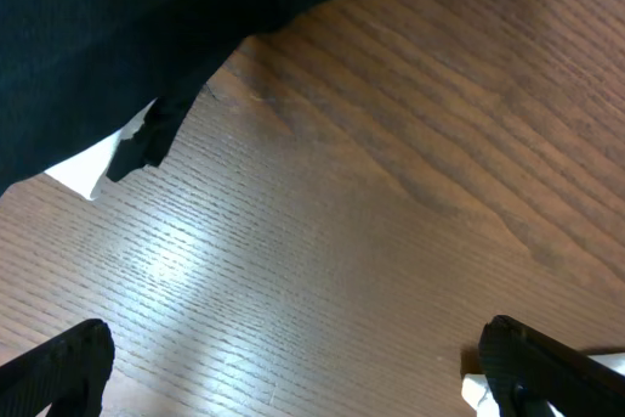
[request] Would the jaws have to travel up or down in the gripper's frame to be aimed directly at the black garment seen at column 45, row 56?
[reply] up
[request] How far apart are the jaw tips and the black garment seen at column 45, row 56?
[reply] about 9.6 centimeters
